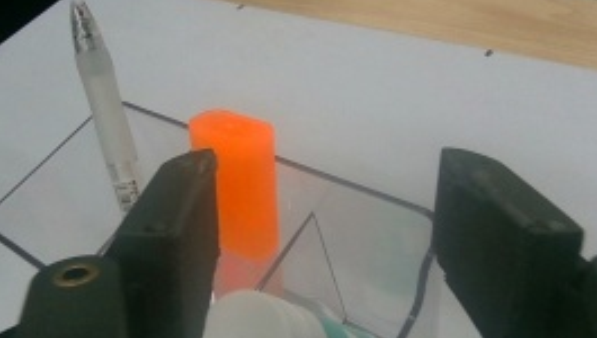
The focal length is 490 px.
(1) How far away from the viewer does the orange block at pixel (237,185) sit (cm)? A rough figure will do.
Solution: 13 cm
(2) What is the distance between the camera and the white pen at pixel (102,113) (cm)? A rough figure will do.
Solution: 17 cm
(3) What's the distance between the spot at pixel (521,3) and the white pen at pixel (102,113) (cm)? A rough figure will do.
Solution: 32 cm
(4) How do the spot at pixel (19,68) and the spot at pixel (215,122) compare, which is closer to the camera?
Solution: The spot at pixel (215,122)
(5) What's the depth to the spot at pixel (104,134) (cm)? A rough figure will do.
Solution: 17 cm
